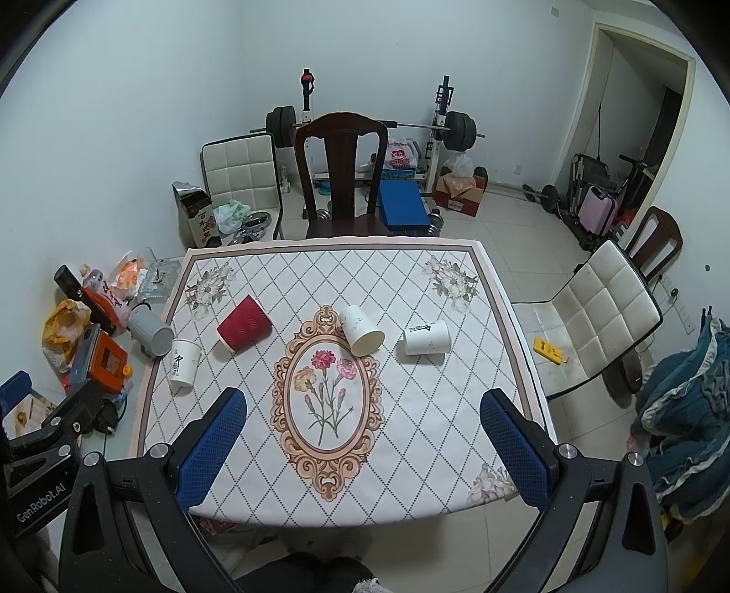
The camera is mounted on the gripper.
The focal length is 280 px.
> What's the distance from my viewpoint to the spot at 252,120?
1.67 m.
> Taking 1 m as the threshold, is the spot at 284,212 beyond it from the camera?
Yes.
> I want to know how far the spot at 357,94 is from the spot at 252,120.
0.83 m.
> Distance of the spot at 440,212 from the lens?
2.07 m.
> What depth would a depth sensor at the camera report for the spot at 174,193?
0.93 m.
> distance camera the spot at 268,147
1.13 m.
